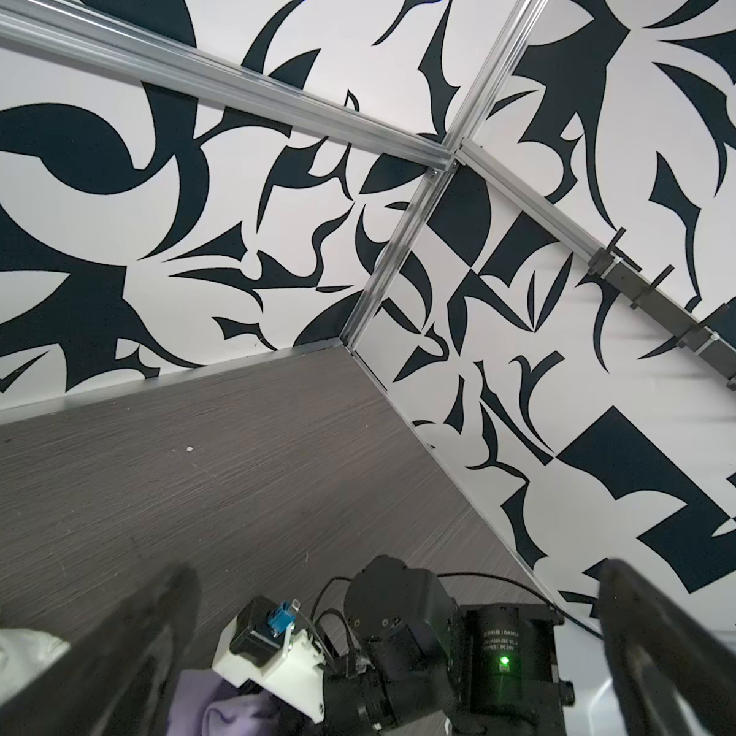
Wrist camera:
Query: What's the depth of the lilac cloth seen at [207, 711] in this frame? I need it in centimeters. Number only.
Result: 33.6
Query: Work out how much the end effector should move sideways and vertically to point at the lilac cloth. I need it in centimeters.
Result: left 14.9 / down 31.0
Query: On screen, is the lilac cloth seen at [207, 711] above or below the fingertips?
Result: below
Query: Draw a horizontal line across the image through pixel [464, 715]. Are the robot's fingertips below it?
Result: no
